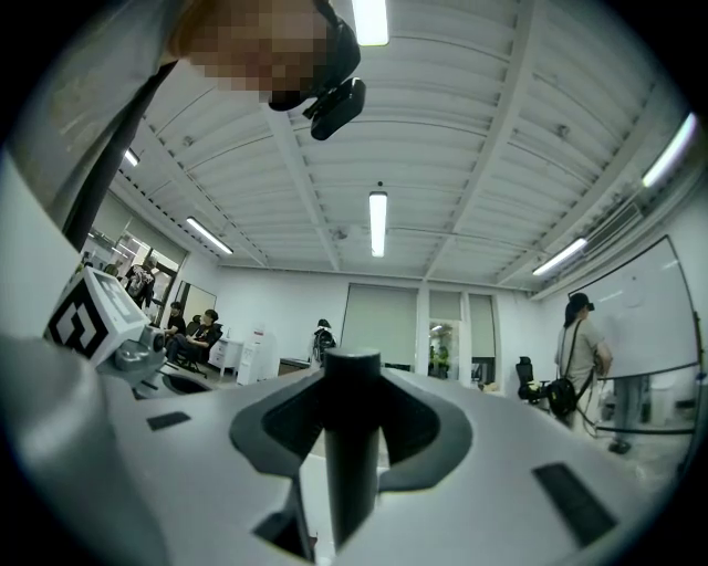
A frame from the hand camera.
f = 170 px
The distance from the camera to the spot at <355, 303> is 356 cm.
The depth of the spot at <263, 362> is 304 cm.
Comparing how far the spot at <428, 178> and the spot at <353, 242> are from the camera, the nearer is the spot at <428, 178>.
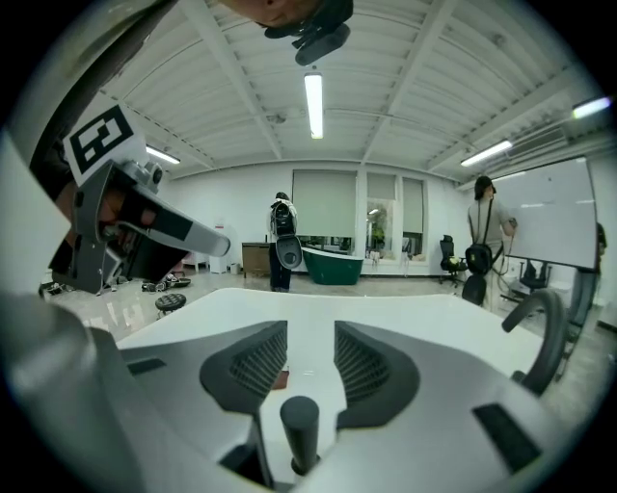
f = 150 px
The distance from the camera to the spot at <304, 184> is 327 cm.
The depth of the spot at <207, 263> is 338 cm.
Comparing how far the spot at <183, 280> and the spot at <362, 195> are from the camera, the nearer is the spot at <183, 280>.
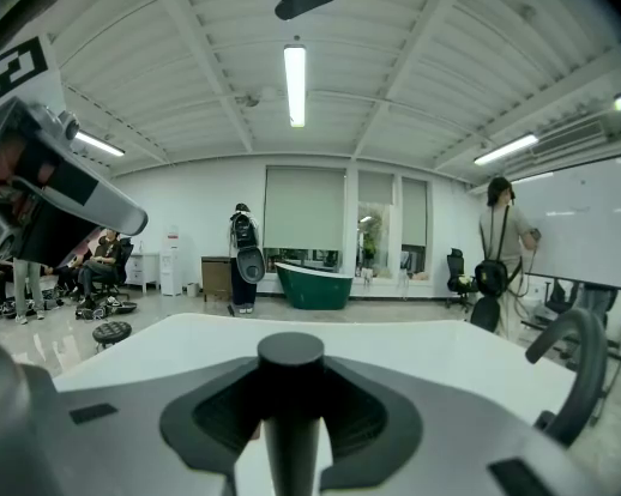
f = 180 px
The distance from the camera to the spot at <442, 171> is 327 cm.
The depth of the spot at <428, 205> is 351 cm.
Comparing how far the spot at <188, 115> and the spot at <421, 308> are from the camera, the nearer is the spot at <188, 115>.
